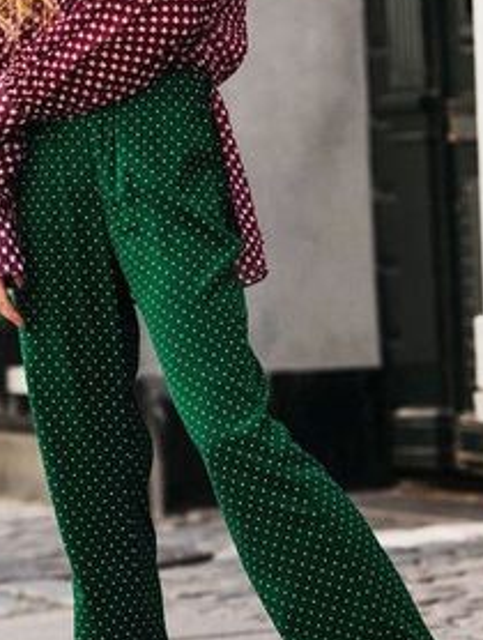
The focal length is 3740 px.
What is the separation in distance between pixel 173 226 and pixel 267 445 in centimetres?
39

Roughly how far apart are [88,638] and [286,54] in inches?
247

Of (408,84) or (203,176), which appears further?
(408,84)

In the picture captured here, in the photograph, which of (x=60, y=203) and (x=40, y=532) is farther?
(x=40, y=532)

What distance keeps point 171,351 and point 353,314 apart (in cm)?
649

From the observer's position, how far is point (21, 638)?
9.27 metres

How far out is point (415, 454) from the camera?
40.5 ft

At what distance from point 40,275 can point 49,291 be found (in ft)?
0.10

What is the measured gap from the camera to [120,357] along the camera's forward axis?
20.3 ft

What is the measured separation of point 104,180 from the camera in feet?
20.0

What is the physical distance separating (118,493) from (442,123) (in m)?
6.04

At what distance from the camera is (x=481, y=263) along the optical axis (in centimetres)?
1157

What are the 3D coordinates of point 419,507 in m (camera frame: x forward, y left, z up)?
(12.03, -0.57, -0.60)

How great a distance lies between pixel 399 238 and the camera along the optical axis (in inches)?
486

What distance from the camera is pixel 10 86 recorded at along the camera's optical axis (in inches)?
239

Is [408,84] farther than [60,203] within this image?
Yes

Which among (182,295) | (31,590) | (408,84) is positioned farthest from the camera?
(408,84)

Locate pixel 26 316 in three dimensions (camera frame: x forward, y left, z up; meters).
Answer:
(6.18, 0.36, 0.01)

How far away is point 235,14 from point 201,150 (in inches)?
9.6

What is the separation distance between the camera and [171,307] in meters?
6.02

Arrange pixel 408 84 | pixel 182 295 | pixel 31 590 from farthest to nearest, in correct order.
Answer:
pixel 408 84 → pixel 31 590 → pixel 182 295

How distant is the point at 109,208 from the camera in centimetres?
610

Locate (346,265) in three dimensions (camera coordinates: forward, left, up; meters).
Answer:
(12.47, -0.35, 0.18)
